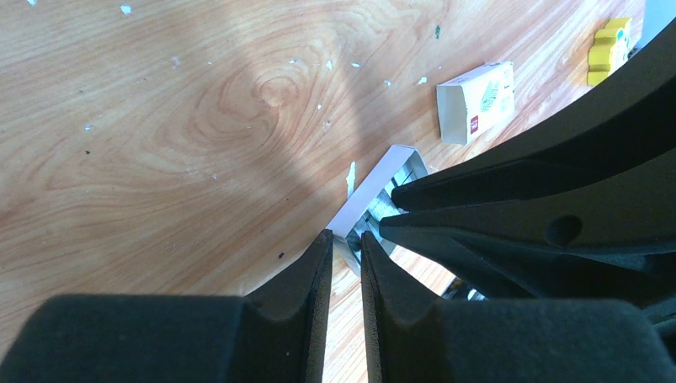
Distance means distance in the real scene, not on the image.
spatial distance pixel (356, 267) to pixel (355, 243): 1.5 centimetres
nearer of pixel (356, 267) and pixel (309, 110): pixel (309, 110)
pixel (321, 19) z distance from camera: 13.1 centimetres
pixel (141, 80) camera depth: 9.7 centimetres
depth excess of pixel (355, 243) over pixel (599, 104): 5.4 centimetres
pixel (503, 100) camera range: 20.5 centimetres
distance from pixel (599, 104) to pixel (309, 110): 9.1 centimetres
real distance pixel (141, 80) to pixel (503, 100): 18.3 centimetres
